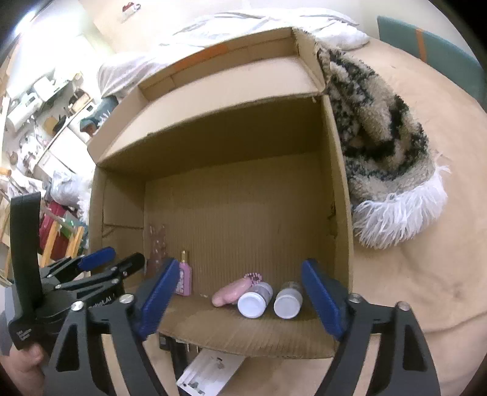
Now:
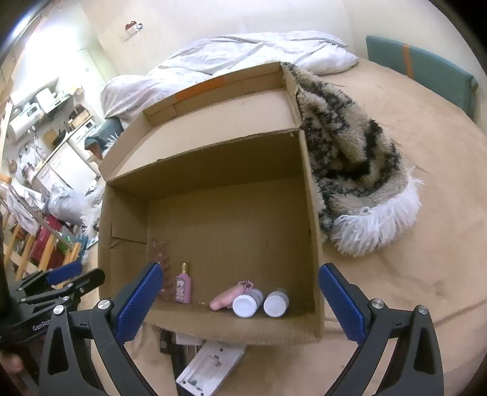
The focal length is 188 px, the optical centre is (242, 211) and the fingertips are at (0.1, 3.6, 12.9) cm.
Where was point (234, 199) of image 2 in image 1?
[240, 178]
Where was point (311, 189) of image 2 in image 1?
[340, 165]
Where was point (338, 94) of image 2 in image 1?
[358, 64]
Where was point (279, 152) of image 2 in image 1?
[295, 122]
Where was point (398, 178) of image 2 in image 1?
[425, 163]
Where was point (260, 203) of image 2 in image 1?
[270, 183]
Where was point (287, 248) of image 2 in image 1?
[302, 236]
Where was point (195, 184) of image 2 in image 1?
[196, 161]
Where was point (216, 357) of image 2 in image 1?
[219, 359]
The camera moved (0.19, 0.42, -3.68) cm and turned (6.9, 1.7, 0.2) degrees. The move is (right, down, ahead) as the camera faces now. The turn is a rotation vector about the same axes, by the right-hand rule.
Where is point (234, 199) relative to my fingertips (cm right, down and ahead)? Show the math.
Match in image 1: (240, 178)
Lens distortion: small
Corrected for the turn = (240, 178) rotated by (-6.9, -1.7, -0.2) degrees = (234, 201)
Parallax in y = 201 - 199 = 2 px, too small to triangulate
Depth: about 26.8 cm
Right of the camera = (x - centre x) * depth / focal length = (234 - 242) * 26.8 / 188 = -1.1 cm
Down from the camera = (y - centre y) * depth / focal length = (199 - 211) * 26.8 / 188 = -1.7 cm
Offset = (right, down, depth) - fingertips = (-1.1, -1.7, 26.8) - (0.1, 3.6, 12.9) = (-1.2, -5.3, 13.9) cm
Between the fingers? no
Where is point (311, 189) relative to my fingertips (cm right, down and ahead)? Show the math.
Match in image 1: (340, 165)
Lens distortion: too large to triangulate
Depth: about 13.9 cm
Right of the camera: about 5.4 cm
Down from the camera: about -1.7 cm
Offset = (right, down, depth) - fingertips = (5.4, -1.7, 13.9) - (0.1, 3.6, 12.9) = (5.3, -5.3, 1.0) cm
Between the fingers? no
